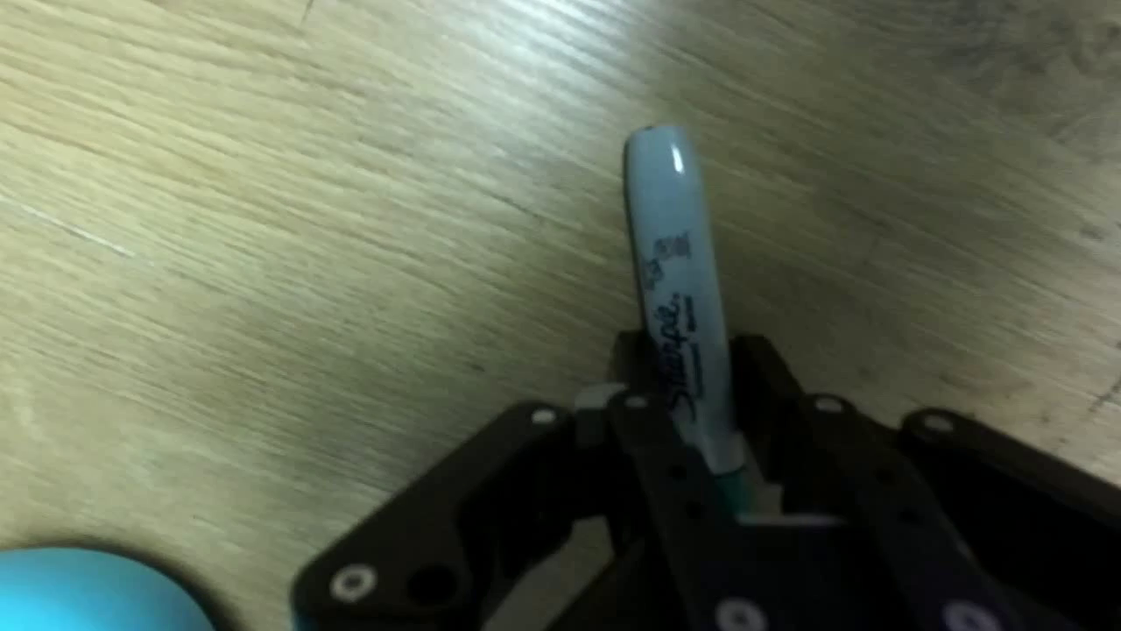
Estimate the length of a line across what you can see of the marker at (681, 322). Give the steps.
True size ≈ 2.1 cm
Endpoints: (643, 329), (724, 316)
Size in pixels = √((724 - 643)² + (329 - 316)²) = 82 px
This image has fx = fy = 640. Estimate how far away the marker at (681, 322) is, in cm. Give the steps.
Depth = focal length · true size / size in pixels = 640 · 2.1 / 82 = 16.4 cm
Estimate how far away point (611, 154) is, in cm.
16.6
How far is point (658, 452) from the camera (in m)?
0.10
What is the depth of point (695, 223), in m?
0.16
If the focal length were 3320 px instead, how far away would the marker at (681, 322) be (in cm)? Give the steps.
Depth = focal length · true size / size in pixels = 3320 · 2.1 / 82 = 85.0 cm
